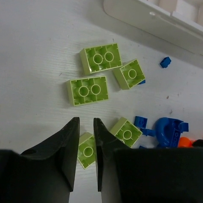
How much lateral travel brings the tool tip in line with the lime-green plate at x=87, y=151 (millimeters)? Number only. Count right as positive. -4
